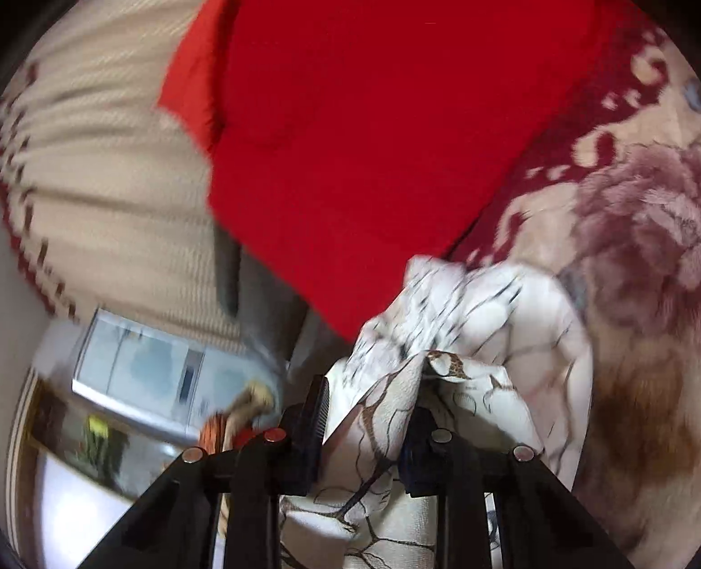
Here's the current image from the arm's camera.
distance camera the red pillow at pixel (372,127)
No need to be exact. Answer in a sentence. Its depth is about 35 cm.
distance camera pixel (257,287)
No need to be exact. Answer in a sentence. Its depth is about 74 cm.
distance camera pixel (254,396)
No need to be exact. Answer in a sentence. Its depth is about 98 cm.
distance camera pixel (223,302)
No need to be exact. Answer in a sentence. Its depth is about 93 cm.
distance camera pixel (349,172)
No need to be exact. Answer in a sentence. Its depth is about 41 cm.
distance camera pixel (259,145)
No need to be exact. Answer in a sentence. Its depth is about 48 cm.
Say the depth of pixel (369,288). No need to be exact. Answer in a sentence. That's 47 cm.
Quick one: depth of pixel (352,496)? No need to be exact. Answer in a sentence. I'd say 7 cm.
